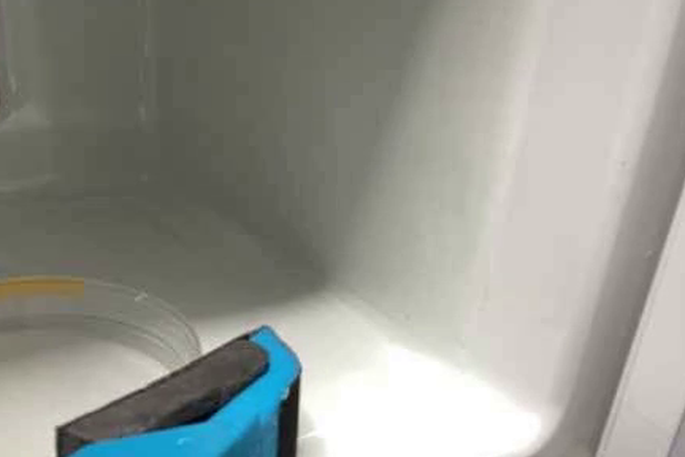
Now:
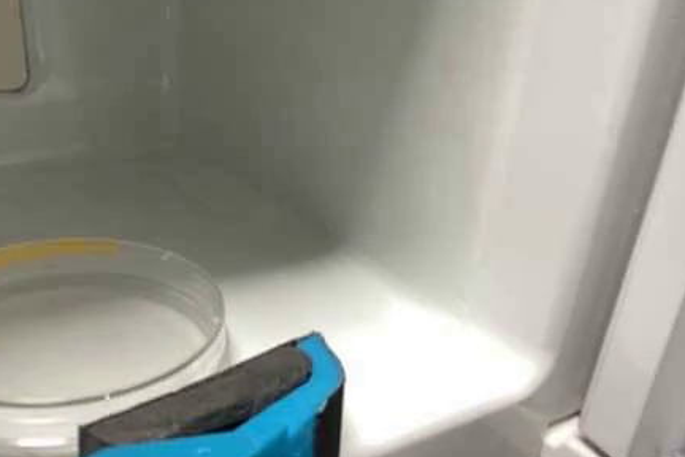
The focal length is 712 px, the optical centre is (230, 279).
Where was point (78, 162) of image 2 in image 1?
[49, 194]
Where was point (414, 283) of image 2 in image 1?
[406, 326]
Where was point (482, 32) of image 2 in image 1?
[480, 60]
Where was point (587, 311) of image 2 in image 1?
[598, 361]
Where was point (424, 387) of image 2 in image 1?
[421, 444]
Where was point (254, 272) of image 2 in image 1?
[234, 312]
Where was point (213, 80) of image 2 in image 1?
[192, 110]
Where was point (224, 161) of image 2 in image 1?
[203, 194]
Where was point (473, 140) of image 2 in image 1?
[470, 175]
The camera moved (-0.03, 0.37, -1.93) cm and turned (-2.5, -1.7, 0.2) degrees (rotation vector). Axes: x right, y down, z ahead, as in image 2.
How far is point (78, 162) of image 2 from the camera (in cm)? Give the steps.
Same point in image 1: (49, 194)
Lens distortion: small
Without the rotation = (49, 194) rotated by (2.5, 1.7, -0.2) degrees = (70, 164)
Shift in x = 70 − 78 = -8 px, too small to triangulate
Estimated depth ≈ 40.2 cm
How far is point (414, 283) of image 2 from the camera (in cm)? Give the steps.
Same point in image 1: (406, 326)
Lens distortion: small
Without the rotation = (406, 326) rotated by (2.5, 1.7, -0.2) degrees = (428, 294)
Shift in x = 428 − 414 = 14 px
Pixels from centre = 428 − 230 = 198 px
Depth = (focal length × move right − pixels from centre × move ahead) ÷ shift = (712 × (-0.03) − 198 × (-1.93)) ÷ 14 = (-21.36 − (-382.14)) ÷ 14 = 360.78 ÷ 14 = 25.8 cm
